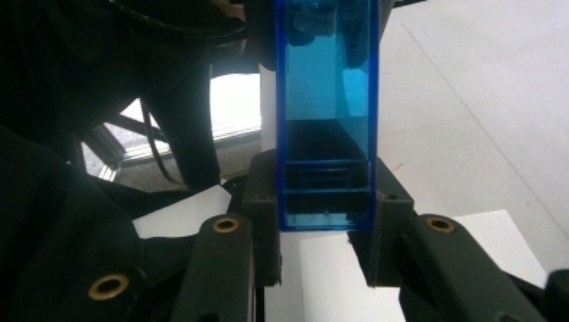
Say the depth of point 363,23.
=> About 7.3 centimetres from the camera.
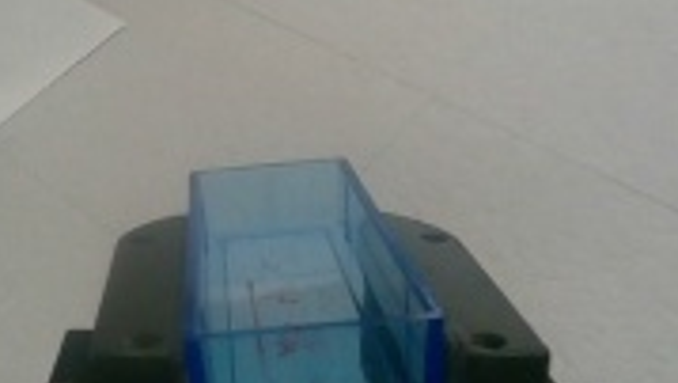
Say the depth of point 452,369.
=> About 7.8 centimetres from the camera.
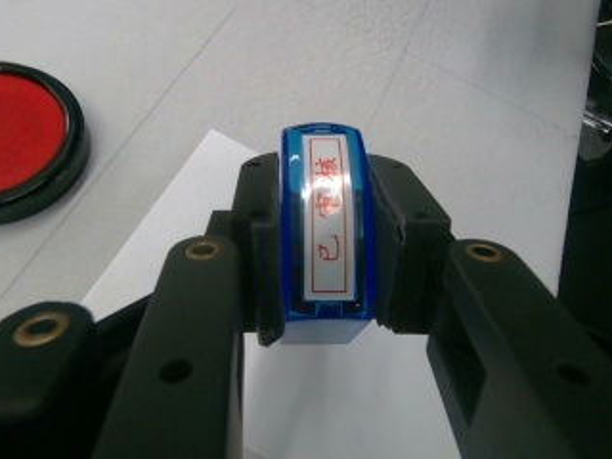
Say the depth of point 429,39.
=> About 23.7 centimetres from the camera.
